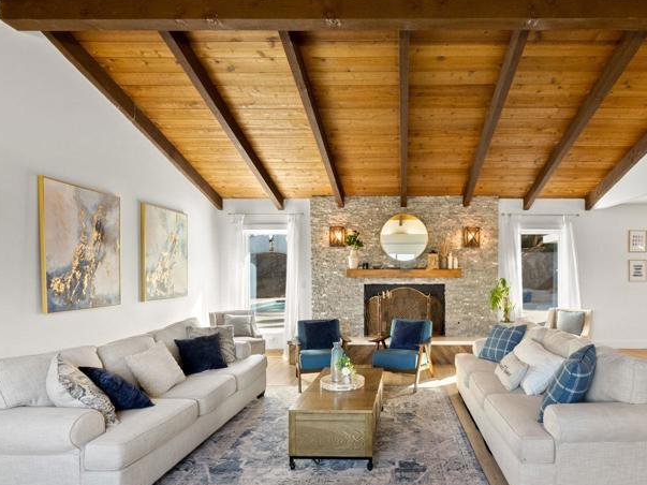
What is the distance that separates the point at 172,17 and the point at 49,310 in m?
2.70

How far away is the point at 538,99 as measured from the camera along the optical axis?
536 cm

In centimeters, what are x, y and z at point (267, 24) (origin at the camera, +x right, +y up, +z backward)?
(-40, 170, -419)

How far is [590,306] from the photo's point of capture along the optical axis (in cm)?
799

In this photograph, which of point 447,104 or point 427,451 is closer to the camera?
point 427,451

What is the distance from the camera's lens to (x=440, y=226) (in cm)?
837

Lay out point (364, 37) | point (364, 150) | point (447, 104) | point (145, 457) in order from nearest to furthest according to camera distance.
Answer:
point (145, 457) → point (364, 37) → point (447, 104) → point (364, 150)

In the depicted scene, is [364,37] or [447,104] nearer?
[364,37]

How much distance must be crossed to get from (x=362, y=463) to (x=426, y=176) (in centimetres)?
505

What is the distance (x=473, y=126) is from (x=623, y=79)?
175 cm

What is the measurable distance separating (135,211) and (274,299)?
3.41 meters

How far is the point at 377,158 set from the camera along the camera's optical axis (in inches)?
281

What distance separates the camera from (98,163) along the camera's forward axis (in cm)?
568

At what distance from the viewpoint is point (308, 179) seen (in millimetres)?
7997

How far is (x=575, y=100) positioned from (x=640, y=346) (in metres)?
4.97

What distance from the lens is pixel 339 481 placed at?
3.23m

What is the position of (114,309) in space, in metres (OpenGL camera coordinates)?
(-2.22, -0.76, -5.81)

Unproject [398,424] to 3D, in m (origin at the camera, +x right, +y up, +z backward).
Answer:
(0.69, -1.65, -4.31)

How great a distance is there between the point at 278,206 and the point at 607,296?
594cm

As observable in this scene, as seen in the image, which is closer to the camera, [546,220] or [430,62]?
[430,62]

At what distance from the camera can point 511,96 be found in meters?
5.37

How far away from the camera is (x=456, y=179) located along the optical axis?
301 inches

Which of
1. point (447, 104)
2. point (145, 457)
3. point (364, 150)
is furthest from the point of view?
point (364, 150)
